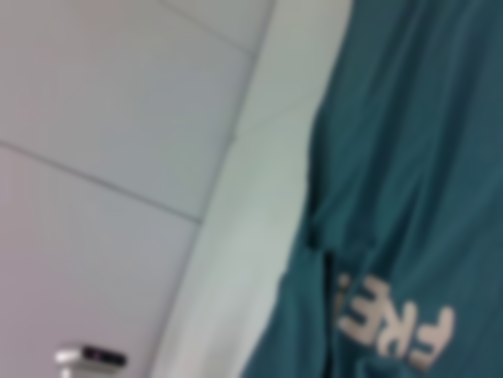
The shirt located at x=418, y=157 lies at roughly 42.2 centimeters from the camera.
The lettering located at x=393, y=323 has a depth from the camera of 37.0 centimeters.
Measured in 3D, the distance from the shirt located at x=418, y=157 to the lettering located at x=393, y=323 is 14.6 centimeters.
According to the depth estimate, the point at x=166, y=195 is 95.1 centimeters from the camera.
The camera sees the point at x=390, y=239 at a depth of 39.9 centimeters.
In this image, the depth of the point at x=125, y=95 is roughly 93.6 centimeters.
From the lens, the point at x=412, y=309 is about 35.8 centimeters away.
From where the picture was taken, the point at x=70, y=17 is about 90.5 centimeters away.
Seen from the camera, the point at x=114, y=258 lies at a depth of 89.7 centimeters.
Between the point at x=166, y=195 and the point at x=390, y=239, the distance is 62.6 centimeters.
